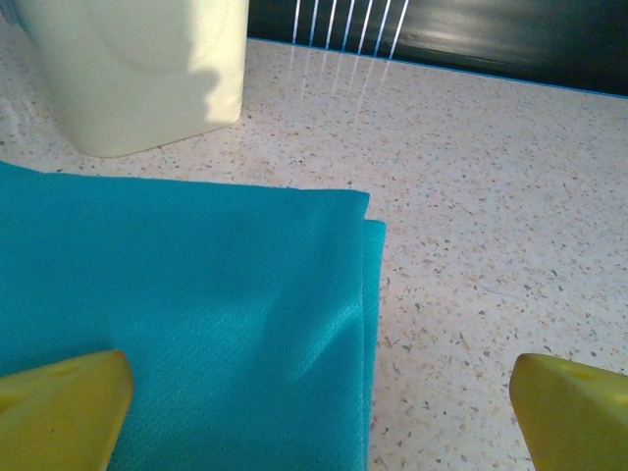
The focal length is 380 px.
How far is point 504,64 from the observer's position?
0.439 metres

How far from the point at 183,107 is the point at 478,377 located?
0.226 meters

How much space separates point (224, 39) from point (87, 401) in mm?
214

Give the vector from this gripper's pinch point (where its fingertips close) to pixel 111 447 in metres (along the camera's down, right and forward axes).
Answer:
(0.015, -0.048, -0.006)

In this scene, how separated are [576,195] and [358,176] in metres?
0.173

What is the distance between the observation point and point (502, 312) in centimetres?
20.5

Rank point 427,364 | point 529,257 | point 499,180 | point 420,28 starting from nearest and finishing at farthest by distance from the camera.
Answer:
point 427,364 → point 529,257 → point 499,180 → point 420,28

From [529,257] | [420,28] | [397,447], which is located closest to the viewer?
[397,447]

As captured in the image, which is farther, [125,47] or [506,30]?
[506,30]

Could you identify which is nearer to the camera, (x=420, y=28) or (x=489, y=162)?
(x=489, y=162)

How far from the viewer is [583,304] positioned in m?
0.218

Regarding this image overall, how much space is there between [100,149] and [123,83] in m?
0.045

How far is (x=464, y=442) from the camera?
6.20 inches

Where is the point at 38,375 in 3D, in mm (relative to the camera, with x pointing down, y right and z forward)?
(29, -56, 77)

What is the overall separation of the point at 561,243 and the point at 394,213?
0.114 metres

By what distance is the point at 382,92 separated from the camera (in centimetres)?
34.9

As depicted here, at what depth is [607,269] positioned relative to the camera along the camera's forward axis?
0.792ft

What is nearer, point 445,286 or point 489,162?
point 445,286

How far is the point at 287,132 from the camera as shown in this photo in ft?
0.933

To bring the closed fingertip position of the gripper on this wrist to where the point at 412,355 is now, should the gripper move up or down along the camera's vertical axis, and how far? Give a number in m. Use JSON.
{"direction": "down", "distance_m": 0.023}

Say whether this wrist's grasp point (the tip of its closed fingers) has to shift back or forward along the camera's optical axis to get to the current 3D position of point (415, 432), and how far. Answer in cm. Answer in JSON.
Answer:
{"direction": "forward", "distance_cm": 6.4}

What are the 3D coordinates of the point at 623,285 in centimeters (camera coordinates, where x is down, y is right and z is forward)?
(3.1, 19.2, 23.4)

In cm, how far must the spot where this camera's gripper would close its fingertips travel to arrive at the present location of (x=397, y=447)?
8.5

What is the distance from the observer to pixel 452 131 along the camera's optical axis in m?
0.324

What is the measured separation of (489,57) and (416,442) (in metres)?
0.431

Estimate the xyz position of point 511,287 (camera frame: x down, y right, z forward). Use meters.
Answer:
(0.030, 0.113, 0.217)

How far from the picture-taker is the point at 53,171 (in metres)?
0.220
